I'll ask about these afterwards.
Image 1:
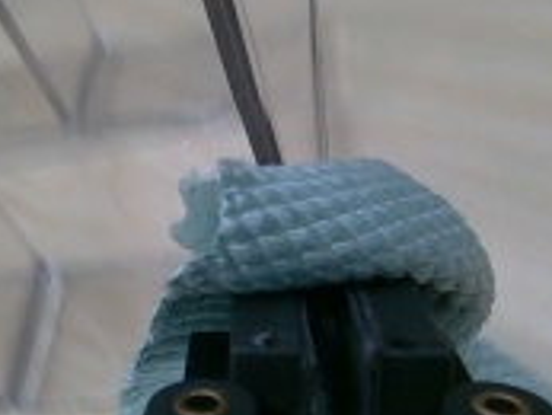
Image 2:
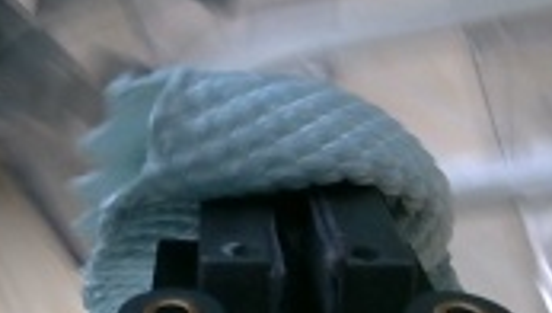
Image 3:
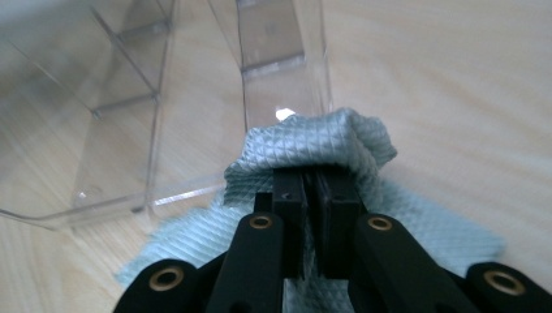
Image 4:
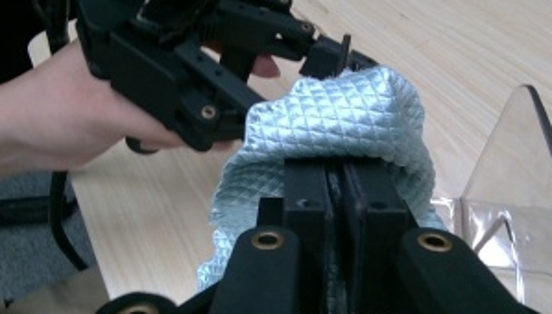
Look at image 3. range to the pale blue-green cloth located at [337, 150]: 8.5 centimeters
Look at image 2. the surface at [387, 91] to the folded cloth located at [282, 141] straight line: 20.1 centimeters
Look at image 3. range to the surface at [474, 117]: 12.6 centimeters
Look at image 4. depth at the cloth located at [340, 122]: 9.0 centimeters
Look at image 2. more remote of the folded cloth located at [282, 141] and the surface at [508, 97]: the surface at [508, 97]
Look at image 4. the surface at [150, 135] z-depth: 18.4 centimeters
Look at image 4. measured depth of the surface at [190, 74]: 16.1 centimeters
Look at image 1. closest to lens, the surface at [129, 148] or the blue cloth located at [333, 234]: the blue cloth located at [333, 234]
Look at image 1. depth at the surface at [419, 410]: 7.4 centimeters
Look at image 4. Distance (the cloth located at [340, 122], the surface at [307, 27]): 12.5 centimeters
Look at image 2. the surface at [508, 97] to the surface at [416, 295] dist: 21.0 centimeters
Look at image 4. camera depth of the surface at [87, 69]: 17.9 centimeters
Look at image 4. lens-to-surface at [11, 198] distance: 113.3 centimeters
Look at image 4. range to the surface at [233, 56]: 21.3 centimeters
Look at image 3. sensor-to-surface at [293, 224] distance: 7.5 centimeters
